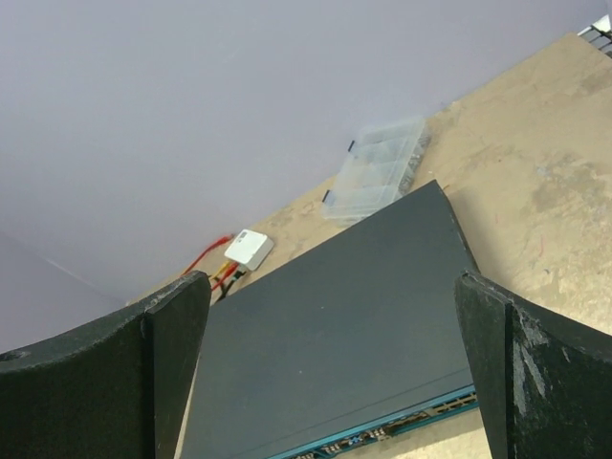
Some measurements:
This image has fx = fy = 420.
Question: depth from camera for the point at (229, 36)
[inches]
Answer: I'd say 25.9 in.

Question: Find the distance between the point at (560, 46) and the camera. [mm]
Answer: About 620 mm from the camera.

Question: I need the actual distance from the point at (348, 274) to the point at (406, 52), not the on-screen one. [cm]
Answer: About 37.8 cm apart.

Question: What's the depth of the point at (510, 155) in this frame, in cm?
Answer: Maybe 55.3 cm.

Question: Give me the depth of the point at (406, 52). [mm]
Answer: 660 mm.

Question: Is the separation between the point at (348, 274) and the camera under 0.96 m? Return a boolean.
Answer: true

